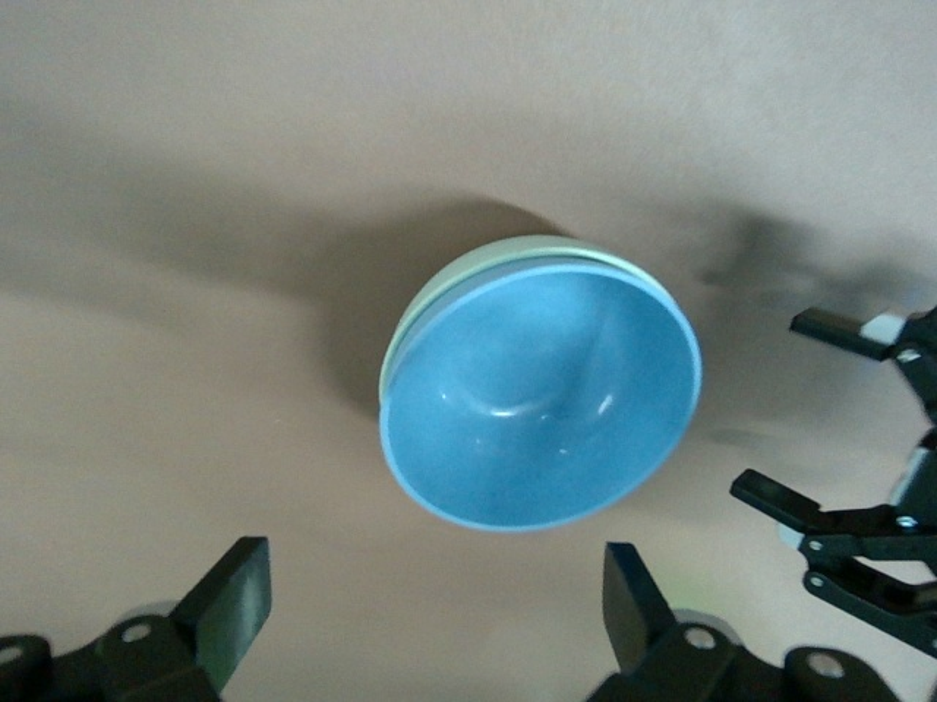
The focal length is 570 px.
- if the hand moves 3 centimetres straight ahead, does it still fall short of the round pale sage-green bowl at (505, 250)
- Yep
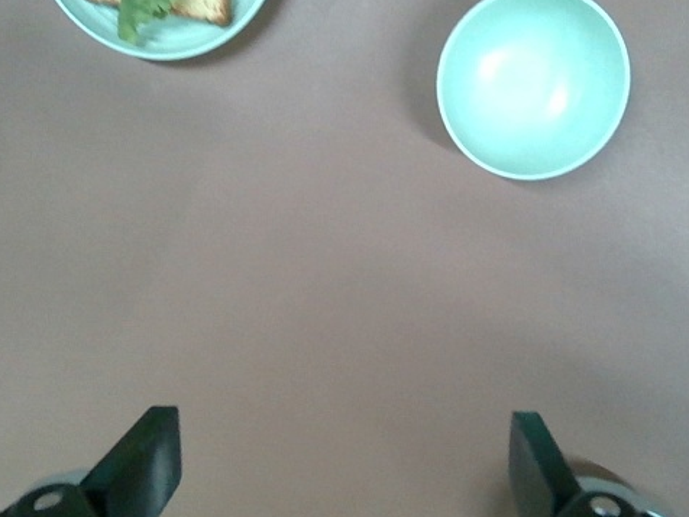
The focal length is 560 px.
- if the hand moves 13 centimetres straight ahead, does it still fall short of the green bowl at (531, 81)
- Yep
